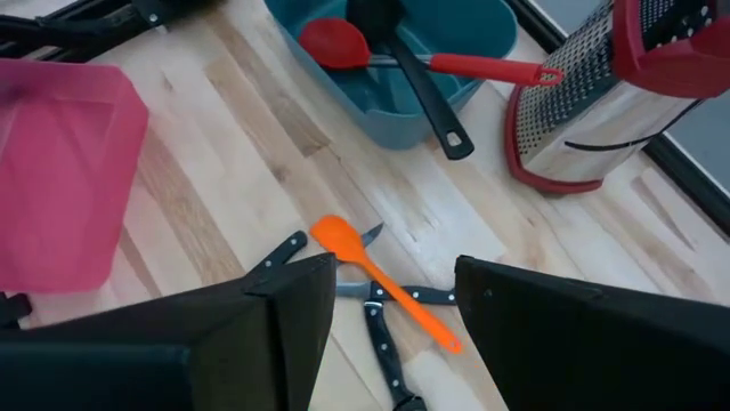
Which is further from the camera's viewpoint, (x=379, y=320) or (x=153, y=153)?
(x=153, y=153)

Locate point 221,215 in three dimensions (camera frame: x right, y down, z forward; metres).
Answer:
(-0.172, 0.010, 0.441)

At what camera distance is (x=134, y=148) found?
1.469 ft

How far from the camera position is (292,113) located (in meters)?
0.48

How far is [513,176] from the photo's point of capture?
448mm

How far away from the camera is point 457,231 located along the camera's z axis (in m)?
0.44

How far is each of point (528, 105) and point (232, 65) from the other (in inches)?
15.17

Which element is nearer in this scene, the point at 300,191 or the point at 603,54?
the point at 603,54

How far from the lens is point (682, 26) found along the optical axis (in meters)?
0.28

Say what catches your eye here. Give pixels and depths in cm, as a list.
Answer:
- orange utensil (340, 238): 42.8 cm

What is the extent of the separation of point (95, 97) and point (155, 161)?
0.393ft

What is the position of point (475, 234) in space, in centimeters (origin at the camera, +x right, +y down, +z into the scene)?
(13.0, 3.2, 43.7)

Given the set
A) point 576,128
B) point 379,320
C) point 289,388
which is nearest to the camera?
point 289,388

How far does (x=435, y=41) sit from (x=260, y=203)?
311 mm

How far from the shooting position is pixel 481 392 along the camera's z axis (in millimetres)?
389

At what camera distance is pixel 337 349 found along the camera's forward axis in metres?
0.40

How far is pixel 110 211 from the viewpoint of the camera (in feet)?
1.35

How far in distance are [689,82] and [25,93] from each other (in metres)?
0.70
